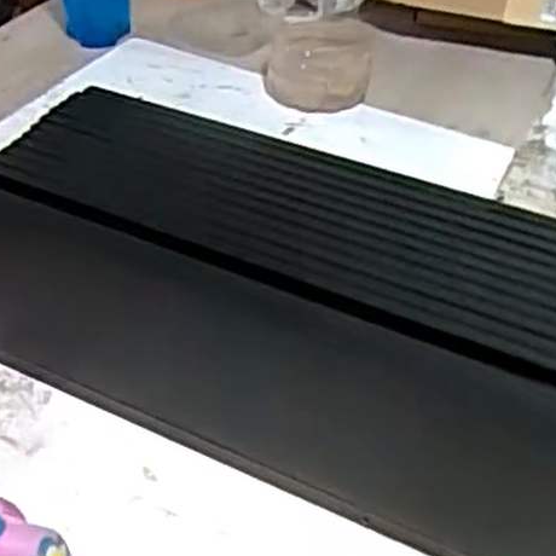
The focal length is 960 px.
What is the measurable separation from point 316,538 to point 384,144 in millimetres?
511

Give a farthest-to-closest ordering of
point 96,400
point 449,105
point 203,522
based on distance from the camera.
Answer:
point 449,105 > point 96,400 > point 203,522

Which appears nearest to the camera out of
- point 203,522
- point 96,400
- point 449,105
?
point 203,522

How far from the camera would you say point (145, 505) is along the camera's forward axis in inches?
23.36

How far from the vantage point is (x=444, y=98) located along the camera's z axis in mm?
1153

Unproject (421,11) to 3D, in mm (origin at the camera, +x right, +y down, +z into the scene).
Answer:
(170, -320, 1164)

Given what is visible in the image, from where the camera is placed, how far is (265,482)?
61.0 centimetres

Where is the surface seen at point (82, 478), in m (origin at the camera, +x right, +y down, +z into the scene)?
(-0.123, 0.126, 0.602)

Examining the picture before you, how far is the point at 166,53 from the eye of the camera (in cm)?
114.0

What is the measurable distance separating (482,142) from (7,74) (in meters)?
0.587

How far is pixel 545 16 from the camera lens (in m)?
1.049

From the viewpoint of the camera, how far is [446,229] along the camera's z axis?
60.9 cm

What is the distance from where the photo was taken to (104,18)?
121.8cm

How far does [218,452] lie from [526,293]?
0.218 m

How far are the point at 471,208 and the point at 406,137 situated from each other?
0.379 metres

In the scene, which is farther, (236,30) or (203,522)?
(236,30)

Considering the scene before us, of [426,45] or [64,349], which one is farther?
[426,45]

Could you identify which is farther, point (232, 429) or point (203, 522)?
point (232, 429)

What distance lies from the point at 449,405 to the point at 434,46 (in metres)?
0.711

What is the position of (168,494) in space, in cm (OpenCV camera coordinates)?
(-6.9, 13.5, 59.9)

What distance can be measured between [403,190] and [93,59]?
598mm

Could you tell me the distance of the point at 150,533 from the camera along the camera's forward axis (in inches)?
22.86

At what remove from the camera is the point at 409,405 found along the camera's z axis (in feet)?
1.970
